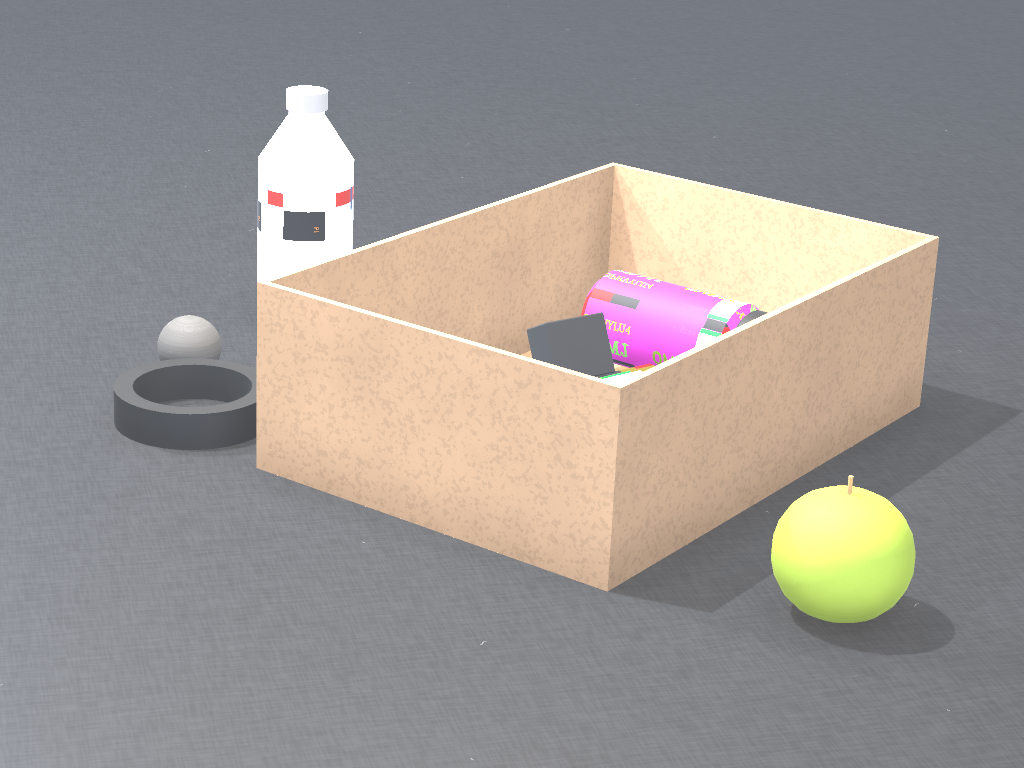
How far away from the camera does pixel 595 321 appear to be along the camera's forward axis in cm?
143.3

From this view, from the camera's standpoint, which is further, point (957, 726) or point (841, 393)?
point (841, 393)

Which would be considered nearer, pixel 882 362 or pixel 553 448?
pixel 553 448

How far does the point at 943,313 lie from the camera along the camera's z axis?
5.656ft

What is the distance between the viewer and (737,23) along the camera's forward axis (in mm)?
2721

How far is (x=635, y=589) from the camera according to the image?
1.250 m

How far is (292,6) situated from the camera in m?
2.700

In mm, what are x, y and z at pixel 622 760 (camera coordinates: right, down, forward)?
(53, 179, 1075)

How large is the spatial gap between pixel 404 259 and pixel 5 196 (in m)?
0.586

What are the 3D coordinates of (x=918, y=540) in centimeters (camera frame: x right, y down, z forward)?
(23.9, 9.2, 132.8)

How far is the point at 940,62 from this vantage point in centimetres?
256.5

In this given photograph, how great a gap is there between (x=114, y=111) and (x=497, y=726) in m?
1.233

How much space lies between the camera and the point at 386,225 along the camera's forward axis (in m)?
1.876

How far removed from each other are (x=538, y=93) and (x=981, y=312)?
735mm

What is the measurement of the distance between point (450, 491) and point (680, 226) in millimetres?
389

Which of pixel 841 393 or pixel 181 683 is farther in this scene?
pixel 841 393

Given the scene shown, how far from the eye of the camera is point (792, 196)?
6.605 feet
